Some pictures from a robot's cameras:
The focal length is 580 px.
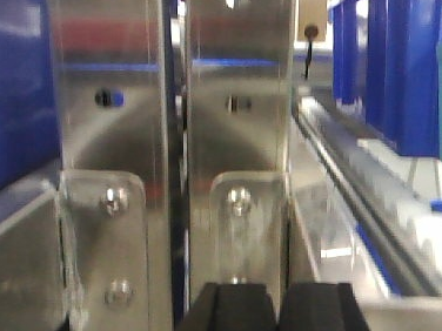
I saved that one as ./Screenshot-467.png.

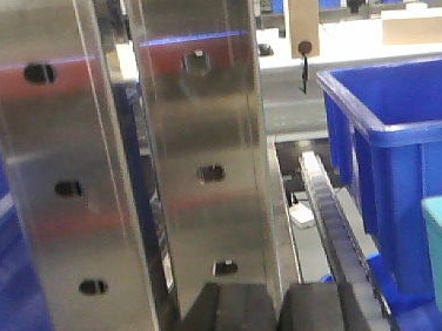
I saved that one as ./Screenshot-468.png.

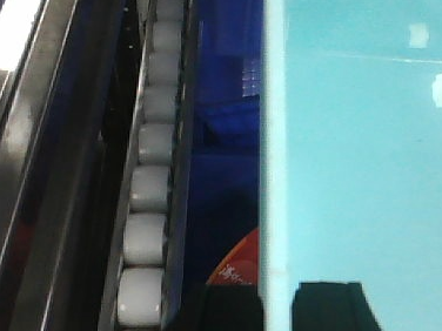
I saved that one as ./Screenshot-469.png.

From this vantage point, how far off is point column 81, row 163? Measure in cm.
37.7 centimeters.

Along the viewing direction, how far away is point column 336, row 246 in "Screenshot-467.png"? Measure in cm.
26.1 centimeters.

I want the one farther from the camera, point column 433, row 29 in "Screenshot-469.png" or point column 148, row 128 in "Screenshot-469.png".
Point column 148, row 128 in "Screenshot-469.png".

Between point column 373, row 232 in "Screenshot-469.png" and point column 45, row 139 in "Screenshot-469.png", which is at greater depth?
Point column 45, row 139 in "Screenshot-469.png".

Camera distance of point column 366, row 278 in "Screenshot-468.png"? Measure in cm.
61.4 centimeters.

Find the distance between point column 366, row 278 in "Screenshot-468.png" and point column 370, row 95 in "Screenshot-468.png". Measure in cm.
34.1 centimeters.

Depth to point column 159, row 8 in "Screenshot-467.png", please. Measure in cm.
25.4 centimeters.

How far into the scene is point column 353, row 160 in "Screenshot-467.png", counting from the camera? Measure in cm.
49.8 centimeters.

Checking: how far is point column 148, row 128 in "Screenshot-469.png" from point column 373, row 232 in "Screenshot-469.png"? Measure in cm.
23.1 centimeters.

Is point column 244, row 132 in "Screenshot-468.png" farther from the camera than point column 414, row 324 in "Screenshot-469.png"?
Yes.

